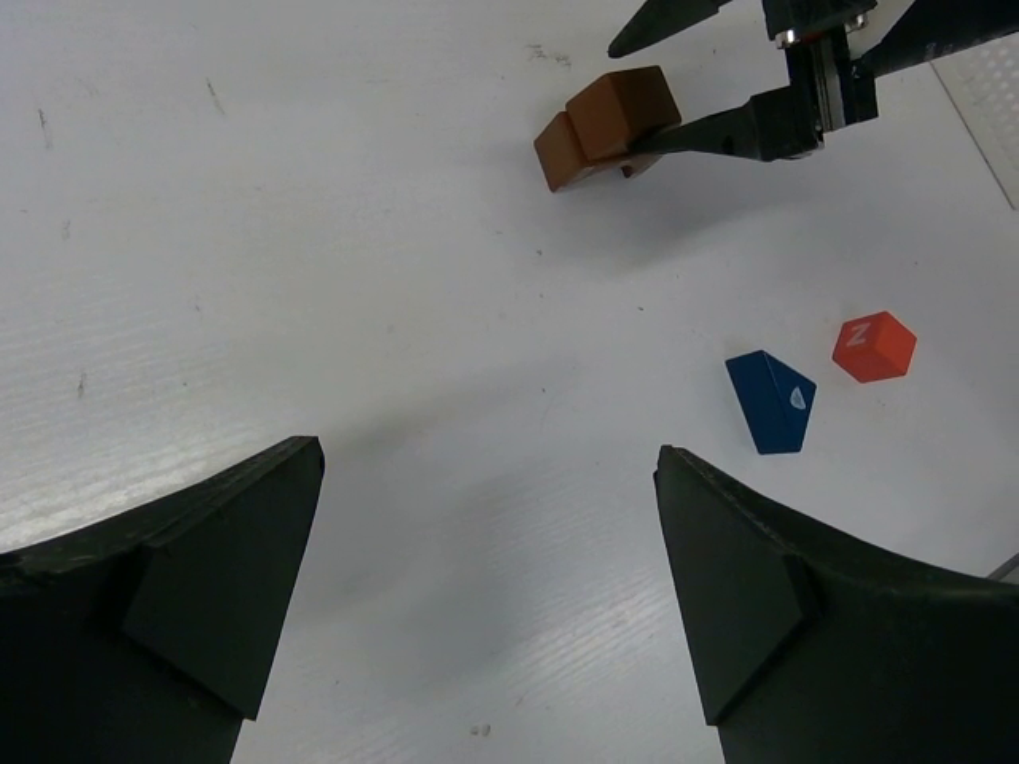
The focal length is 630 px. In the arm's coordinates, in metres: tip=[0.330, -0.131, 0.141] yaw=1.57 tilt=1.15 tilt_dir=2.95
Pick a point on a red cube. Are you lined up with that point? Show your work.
Red cube: at (874, 346)
Spot straight below the gripper: (378, 488)
Error right in the picture ≈ 0.276 m
Error up in the picture ≈ 0.088 m
Picture right, in the arm's axes = (cos(yaw), sin(yaw)) = (cos(1.57), sin(1.57)) = (0.001, 1.000)
Picture up, in the arm's axes = (-sin(yaw), cos(yaw)) = (-1.000, 0.001)
Move = error right · picture right + error up · picture up = 0.276 · (0.001, 1.000) + 0.088 · (-1.000, 0.001) = (-0.088, 0.276) m
New position = tip + move = (0.330, -0.131) + (-0.088, 0.276) = (0.242, 0.145) m
Length of the move = √((-0.088)² + 0.276²) = 0.290 m
Lined up (within 0.02 m)? 0.290 ≥ 0.02, so no
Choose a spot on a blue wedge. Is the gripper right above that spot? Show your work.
Blue wedge: at (773, 401)
Spot straight below the gripper: (378, 488)
Error right in the picture ≈ 0.202 m
Error up in the picture ≈ 0.050 m
Picture right, in the arm's axes = (cos(yaw), sin(yaw)) = (cos(1.57), sin(1.57)) = (0.001, 1.000)
Picture up, in the arm's axes = (-sin(yaw), cos(yaw)) = (-1.000, 0.001)
Move = error right · picture right + error up · picture up = 0.202 · (0.001, 1.000) + 0.050 · (-1.000, 0.001) = (-0.050, 0.202) m
New position = tip + move = (0.330, -0.131) + (-0.050, 0.202) = (0.280, 0.071) m
Length of the move = √((-0.050)² + 0.202²) = 0.208 m
Lined up (within 0.02 m)? 0.208 ≥ 0.02, so no
